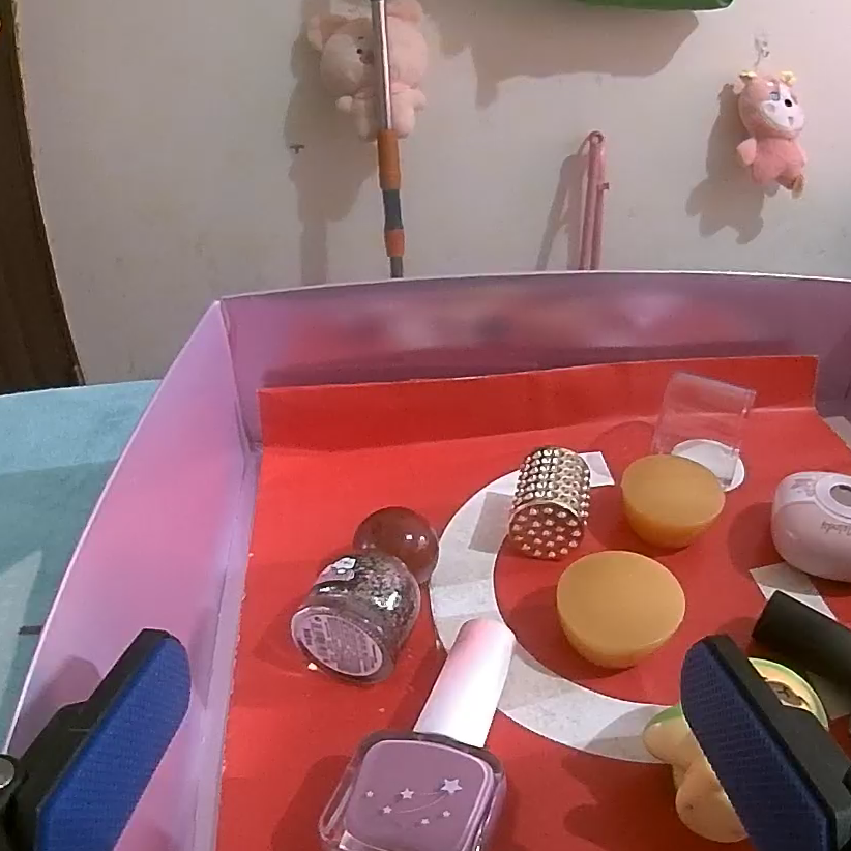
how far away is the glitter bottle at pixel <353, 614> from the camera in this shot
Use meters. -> 0.160 m.
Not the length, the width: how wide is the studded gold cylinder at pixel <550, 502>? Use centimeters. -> 2.5 cm.
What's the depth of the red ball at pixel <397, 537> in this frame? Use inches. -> 7.4 in.
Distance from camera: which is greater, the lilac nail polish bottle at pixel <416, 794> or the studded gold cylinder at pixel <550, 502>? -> The studded gold cylinder.
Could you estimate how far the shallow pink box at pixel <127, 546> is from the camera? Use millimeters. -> 140 mm.
